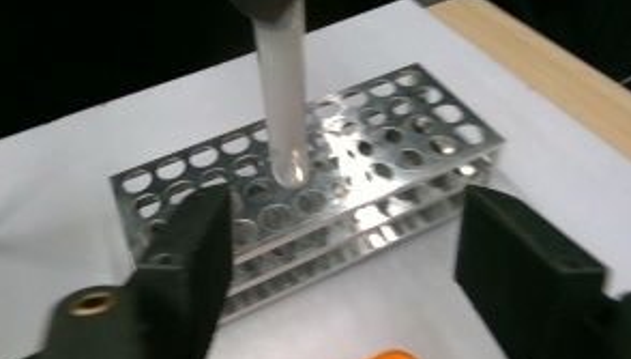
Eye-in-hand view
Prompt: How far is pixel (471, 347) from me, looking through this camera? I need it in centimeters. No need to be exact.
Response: Looks like 29 centimeters.

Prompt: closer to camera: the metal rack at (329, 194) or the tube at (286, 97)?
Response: The tube is closer to the camera.

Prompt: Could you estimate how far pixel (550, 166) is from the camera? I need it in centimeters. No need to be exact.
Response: Looks like 39 centimeters.

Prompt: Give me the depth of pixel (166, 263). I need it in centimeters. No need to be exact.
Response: About 7 centimeters.

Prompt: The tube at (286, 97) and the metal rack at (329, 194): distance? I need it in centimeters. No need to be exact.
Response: Close to 14 centimeters.

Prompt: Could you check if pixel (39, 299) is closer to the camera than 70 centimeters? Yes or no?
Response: yes

